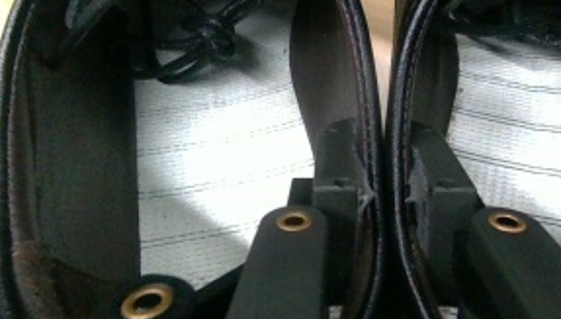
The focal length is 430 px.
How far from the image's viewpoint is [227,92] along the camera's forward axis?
0.226m

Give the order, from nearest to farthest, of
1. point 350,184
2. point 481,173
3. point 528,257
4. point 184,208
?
1. point 528,257
2. point 350,184
3. point 481,173
4. point 184,208

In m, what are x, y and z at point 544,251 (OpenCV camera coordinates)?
(0.040, 0.014, 0.061)

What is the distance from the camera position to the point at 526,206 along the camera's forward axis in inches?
6.58

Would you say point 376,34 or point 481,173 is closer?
point 481,173

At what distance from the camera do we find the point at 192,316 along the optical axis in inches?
2.41

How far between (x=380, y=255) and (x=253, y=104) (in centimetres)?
15.1

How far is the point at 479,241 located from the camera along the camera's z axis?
0.066 meters

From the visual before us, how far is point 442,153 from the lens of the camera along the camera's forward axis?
8.7cm

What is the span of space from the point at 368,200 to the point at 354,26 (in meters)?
0.043

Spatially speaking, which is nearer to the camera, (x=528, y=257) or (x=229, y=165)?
(x=528, y=257)

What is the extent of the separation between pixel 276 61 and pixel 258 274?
0.562 feet

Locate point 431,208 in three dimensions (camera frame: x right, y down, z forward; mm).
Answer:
(28, 9, 77)

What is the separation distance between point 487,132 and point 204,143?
0.448 feet

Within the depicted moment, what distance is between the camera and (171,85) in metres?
0.229

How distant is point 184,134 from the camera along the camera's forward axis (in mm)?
222

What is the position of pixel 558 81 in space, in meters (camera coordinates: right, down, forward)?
(0.128, -0.036, 0.179)

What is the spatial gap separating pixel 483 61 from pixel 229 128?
130 mm

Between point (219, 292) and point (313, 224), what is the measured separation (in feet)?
0.061

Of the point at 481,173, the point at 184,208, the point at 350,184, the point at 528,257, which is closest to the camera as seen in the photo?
the point at 528,257

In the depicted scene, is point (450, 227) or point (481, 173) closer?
point (450, 227)

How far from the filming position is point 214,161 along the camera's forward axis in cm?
21.7

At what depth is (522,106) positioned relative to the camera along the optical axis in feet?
0.590
